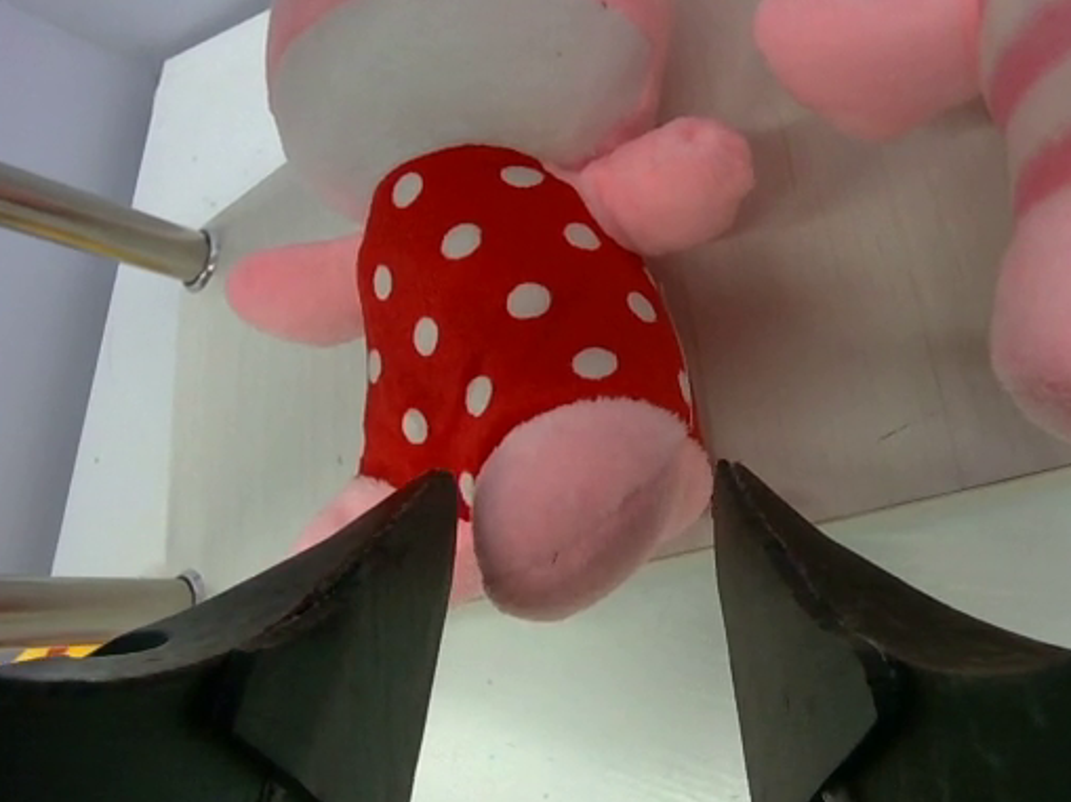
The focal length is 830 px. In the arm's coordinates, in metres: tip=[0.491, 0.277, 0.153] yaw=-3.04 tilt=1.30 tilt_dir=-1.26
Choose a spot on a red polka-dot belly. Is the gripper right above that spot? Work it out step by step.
Red polka-dot belly: at (512, 312)
Going straight down, the gripper lands at: (582, 488)
Offset right in the picture ≈ -0.005 m
Offset up in the picture ≈ 0.031 m
Picture right, in the arm's axes = (cos(yaw), sin(yaw)) = (cos(-3.04), sin(-3.04)) = (-0.995, -0.101)
Picture up, in the arm's axes = (-sin(yaw), cos(yaw)) = (0.101, -0.995)
Move = offset right · picture right + offset up · picture up = -0.005 · (-0.995, -0.101) + 0.031 · (0.101, -0.995) = (0.008, -0.030) m
Goal = tip + move = (0.491, 0.277) + (0.008, -0.030) = (0.499, 0.247) m
Distance to move = √(0.008² + (-0.030)²) = 0.031 m
Lined up (within 0.02 m)? 0.031 ≥ 0.02, so no
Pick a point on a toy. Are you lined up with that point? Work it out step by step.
Toy: at (470, 36)
Going straight down, the gripper lands at: (582, 488)
Offset right in the picture ≈ -0.005 m
Offset up in the picture ≈ 0.084 m
Picture right, in the arm's axes = (cos(yaw), sin(yaw)) = (cos(-3.04), sin(-3.04)) = (-0.995, -0.101)
Picture up, in the arm's axes = (-sin(yaw), cos(yaw)) = (0.101, -0.995)
Move = offset right · picture right + offset up · picture up = -0.005 · (-0.995, -0.101) + 0.084 · (0.101, -0.995) = (0.013, -0.083) m
Goal = tip + move = (0.491, 0.277) + (0.013, -0.083) = (0.504, 0.194) m
Distance to move = √(0.013² + (-0.083)²) = 0.084 m
Lined up (within 0.02 m)? 0.084 ≥ 0.02, so no
